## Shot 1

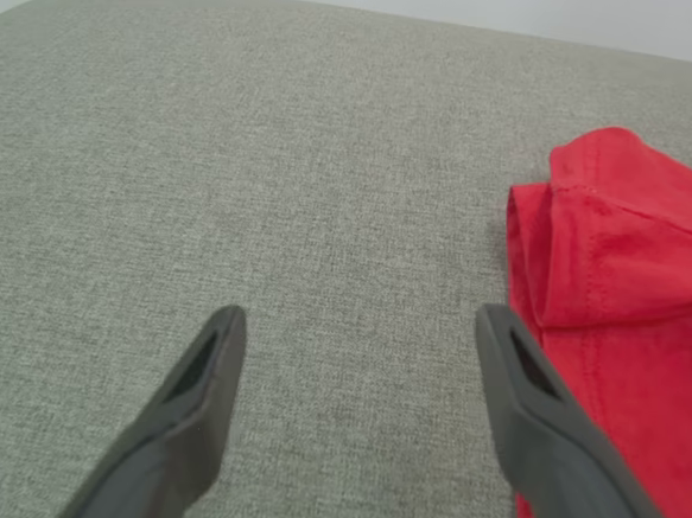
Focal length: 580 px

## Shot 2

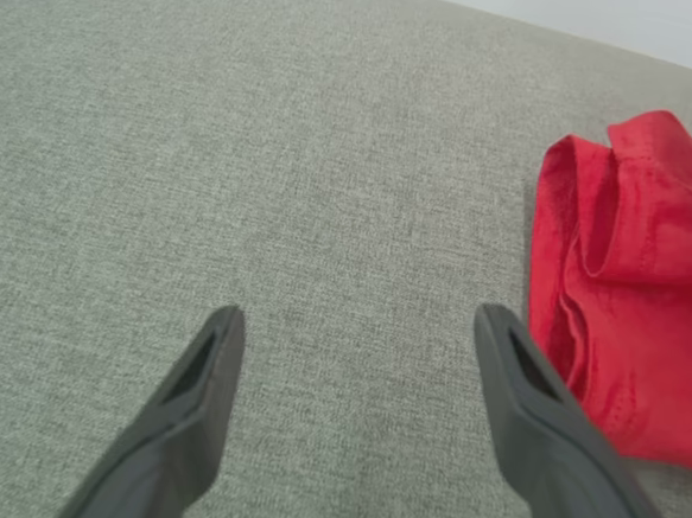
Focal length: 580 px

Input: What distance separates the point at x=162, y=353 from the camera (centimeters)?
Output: 16.3
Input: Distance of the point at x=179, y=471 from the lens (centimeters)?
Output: 7.6
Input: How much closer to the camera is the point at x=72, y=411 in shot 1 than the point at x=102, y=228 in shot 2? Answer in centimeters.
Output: 2.8
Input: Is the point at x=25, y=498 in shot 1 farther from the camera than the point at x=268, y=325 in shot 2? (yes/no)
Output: No.
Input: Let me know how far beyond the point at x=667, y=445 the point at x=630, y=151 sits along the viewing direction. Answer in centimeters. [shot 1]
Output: 5.0
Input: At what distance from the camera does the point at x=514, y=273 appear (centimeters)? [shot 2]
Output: 20.1
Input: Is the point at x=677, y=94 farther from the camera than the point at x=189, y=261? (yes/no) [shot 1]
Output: Yes.
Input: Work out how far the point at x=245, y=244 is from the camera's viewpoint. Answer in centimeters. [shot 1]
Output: 20.2
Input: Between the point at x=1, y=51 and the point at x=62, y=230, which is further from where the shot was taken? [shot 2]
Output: point at x=1, y=51
